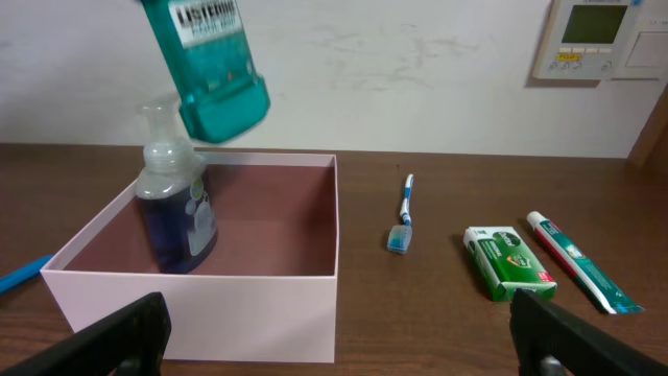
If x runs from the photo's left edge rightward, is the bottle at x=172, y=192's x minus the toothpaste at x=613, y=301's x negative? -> Yes.
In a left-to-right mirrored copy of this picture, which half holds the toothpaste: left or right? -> Left.
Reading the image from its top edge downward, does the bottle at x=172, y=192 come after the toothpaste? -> No.
